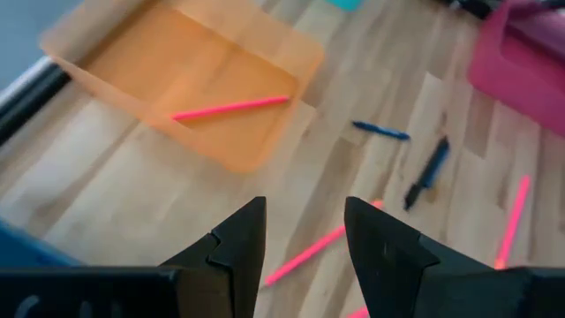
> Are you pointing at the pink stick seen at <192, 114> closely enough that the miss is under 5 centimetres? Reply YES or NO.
NO
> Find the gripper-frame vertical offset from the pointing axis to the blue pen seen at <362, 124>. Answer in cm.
Down 3.5 centimetres
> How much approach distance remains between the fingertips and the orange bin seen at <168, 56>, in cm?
31.2 centimetres
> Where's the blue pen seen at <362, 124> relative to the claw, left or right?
Right
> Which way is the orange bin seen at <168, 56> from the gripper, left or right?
Left
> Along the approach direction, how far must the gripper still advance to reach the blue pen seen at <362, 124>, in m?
0.308 metres
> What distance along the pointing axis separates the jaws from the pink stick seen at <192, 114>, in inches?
10.1 inches
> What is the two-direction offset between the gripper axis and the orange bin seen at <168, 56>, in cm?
Left 16.8 centimetres and up 5.8 centimetres
